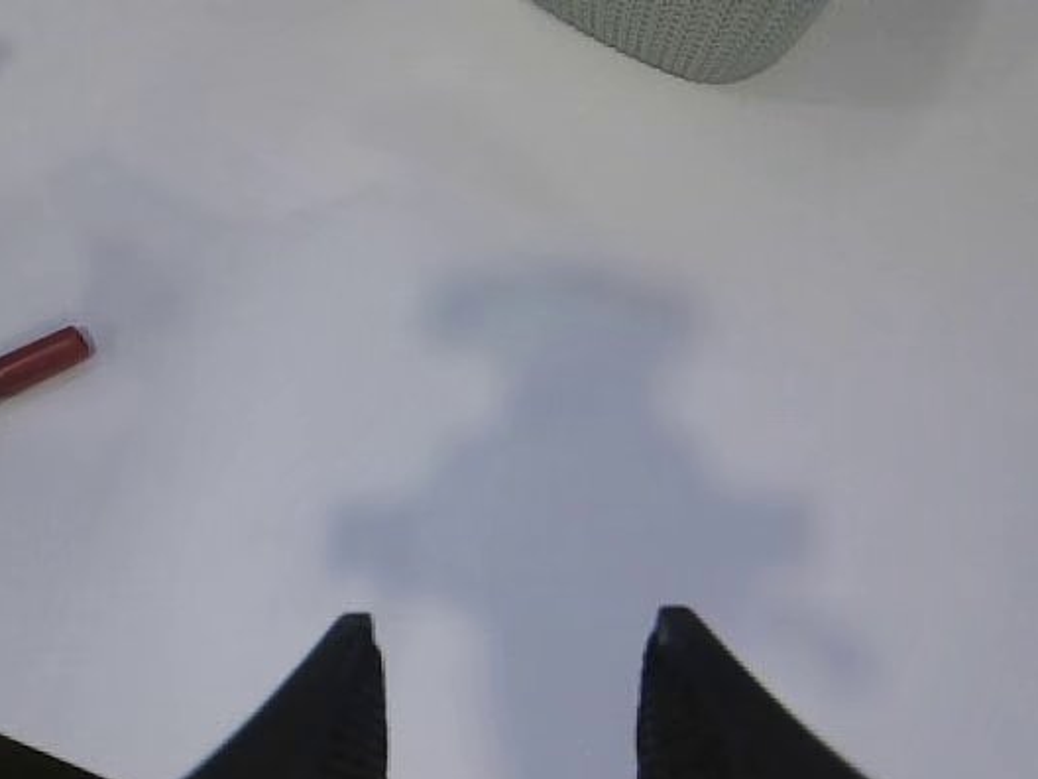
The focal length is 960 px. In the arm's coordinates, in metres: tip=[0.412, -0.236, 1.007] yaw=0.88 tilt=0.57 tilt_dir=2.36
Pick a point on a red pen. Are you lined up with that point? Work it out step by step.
Red pen: pixel (0, 378)
Spot straight below the gripper: (462, 599)
Error right in the image ≈ -0.162 m
Error up in the image ≈ 0.079 m
Image right, in the arm's axes = (cos(yaw), sin(yaw)) = (cos(0.88), sin(0.88)) = (0.637, 0.771)
Image up, in the arm's axes = (-sin(yaw), cos(yaw)) = (-0.771, 0.637)
Move = error right × image right + error up × image up = -0.162 × (0.637, 0.771) + 0.079 × (-0.771, 0.637) = (-0.164, -0.075) m
New position = tip + move = (0.412, -0.236) + (-0.164, -0.075) = (0.248, -0.311) m
Distance to move = √((-0.164)² + (-0.075)²) = 0.180 m
Lined up (within 0.02 m)? 0.180 ≥ 0.02, so no
